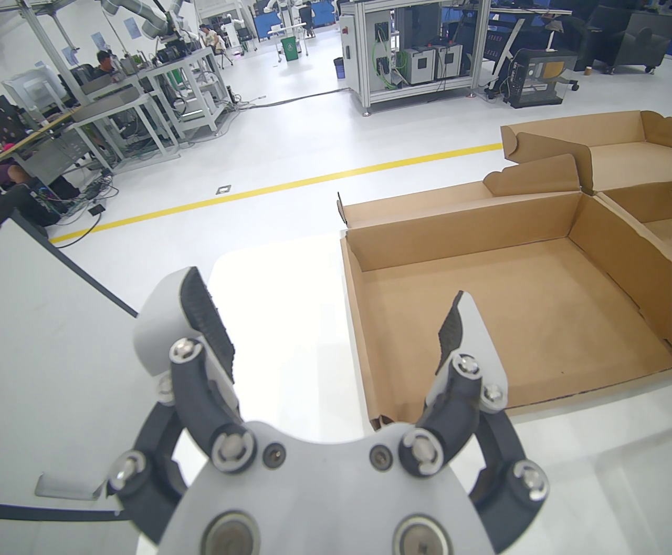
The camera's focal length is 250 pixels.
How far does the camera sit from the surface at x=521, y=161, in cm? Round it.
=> 42 centimetres
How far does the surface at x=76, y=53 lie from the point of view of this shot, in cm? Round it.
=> 368 centimetres
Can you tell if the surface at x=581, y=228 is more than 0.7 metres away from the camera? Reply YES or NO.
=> NO
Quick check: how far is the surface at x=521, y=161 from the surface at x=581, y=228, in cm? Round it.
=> 18 centimetres
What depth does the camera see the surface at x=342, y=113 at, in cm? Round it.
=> 282 centimetres
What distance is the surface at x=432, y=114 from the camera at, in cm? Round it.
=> 242 centimetres
